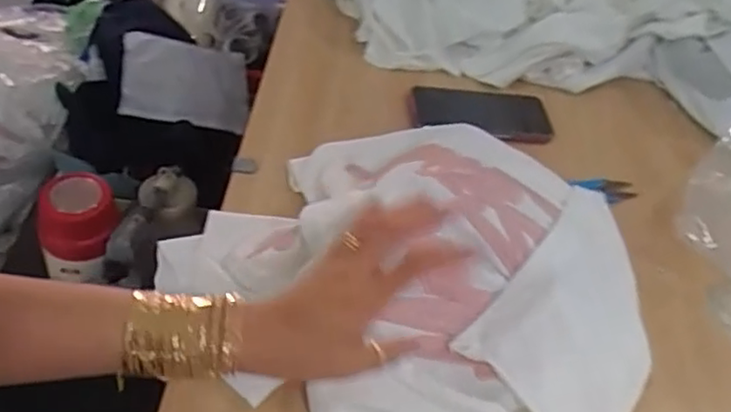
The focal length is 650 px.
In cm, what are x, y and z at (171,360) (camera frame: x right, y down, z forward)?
(-11.9, 9.5, 40.2)

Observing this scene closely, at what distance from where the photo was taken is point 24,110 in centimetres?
133.0

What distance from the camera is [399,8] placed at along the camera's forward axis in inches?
32.67

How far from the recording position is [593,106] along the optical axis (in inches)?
31.69

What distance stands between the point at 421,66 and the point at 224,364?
51.0 centimetres

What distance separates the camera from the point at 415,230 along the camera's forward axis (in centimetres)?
42.1

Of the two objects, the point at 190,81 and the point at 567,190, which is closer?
the point at 567,190

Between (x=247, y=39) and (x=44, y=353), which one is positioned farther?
(x=247, y=39)

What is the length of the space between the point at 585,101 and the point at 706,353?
1.143 ft

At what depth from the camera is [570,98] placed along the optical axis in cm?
80.6

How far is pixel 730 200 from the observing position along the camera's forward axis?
0.703 m

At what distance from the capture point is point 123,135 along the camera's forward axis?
938mm

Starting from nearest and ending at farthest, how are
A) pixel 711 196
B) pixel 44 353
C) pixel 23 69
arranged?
1. pixel 44 353
2. pixel 711 196
3. pixel 23 69

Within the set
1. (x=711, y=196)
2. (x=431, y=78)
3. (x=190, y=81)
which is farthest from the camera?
(x=190, y=81)

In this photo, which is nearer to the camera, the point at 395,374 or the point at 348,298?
the point at 348,298

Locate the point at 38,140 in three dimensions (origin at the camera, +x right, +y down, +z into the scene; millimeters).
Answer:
(-674, -136, 1347)

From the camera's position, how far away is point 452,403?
0.493 metres

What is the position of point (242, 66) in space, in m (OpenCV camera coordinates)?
(-0.207, -0.236, 1.106)

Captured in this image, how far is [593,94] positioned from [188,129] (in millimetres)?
564

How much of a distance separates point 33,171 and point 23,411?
0.460 m

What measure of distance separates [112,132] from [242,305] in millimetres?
618

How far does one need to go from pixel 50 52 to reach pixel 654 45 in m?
1.250

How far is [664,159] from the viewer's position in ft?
2.465
